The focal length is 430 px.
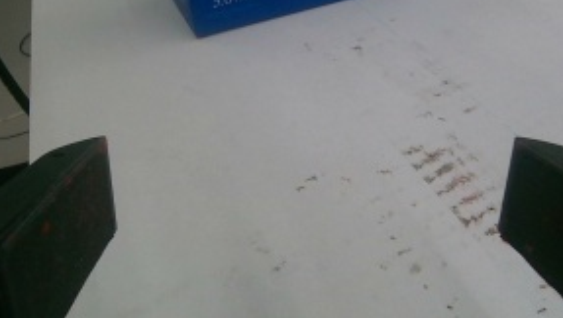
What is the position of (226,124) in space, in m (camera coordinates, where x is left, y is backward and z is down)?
(0.046, -0.356, -0.029)

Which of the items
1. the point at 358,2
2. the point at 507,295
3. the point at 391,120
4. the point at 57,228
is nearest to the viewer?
the point at 57,228

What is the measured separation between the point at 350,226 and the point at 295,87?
0.151 m

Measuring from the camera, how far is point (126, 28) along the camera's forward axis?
47.2 cm

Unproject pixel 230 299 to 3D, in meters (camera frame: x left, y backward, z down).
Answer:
(0.030, -0.256, 0.082)

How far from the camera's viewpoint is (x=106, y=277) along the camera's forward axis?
0.888 ft

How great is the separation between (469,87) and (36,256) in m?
0.376

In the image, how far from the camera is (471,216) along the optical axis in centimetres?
28.5

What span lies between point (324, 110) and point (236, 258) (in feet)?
0.491

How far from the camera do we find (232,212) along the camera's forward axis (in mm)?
297

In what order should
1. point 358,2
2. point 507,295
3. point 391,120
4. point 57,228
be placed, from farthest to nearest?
1. point 358,2
2. point 391,120
3. point 507,295
4. point 57,228

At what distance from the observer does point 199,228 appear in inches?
11.43

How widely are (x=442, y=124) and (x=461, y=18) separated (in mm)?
168

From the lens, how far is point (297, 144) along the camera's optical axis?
336 millimetres

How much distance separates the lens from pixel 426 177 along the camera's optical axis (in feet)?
1.012

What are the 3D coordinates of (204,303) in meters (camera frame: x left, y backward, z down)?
(0.045, -0.256, 0.085)

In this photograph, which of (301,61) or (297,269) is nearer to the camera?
(297,269)

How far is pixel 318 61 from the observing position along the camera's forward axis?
410 millimetres

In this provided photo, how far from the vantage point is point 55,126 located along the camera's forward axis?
36.7cm

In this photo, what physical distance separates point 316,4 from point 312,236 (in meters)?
0.298

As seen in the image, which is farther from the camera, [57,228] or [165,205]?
[165,205]

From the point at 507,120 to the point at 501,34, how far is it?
127mm

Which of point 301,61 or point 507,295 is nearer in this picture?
point 507,295
